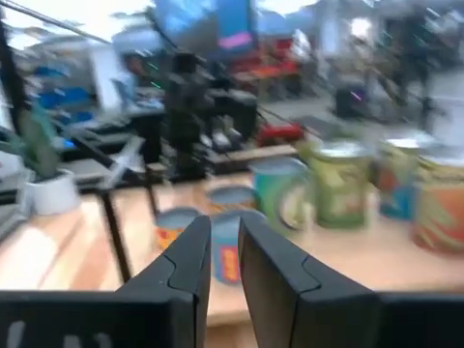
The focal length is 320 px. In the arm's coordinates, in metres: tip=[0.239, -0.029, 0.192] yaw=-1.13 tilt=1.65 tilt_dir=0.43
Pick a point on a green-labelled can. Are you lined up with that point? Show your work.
Green-labelled can: at (340, 159)
Where the gripper would land if lowered straight down: below the picture
Gap right in the picture ≈ 0.155 m
Gap up in the picture ≈ 0.258 m
Picture right, in the arm's axes = (cos(yaw), sin(yaw)) = (cos(-1.13), sin(-1.13)) = (0.427, -0.904)
Picture up, in the arm's axes = (-sin(yaw), cos(yaw)) = (0.904, 0.427)
Move = gap right × picture right + gap up × picture up = 0.155 × (0.427, -0.904) + 0.258 × (0.904, 0.427) = (0.299, -0.030) m
New position = tip + move = (0.239, -0.029) + (0.299, -0.030) = (0.538, -0.059) m
Distance to move = √(0.299² + (-0.030)²) = 0.301 m
Lined up (within 0.02 m)? 0.301 ≥ 0.02, so no
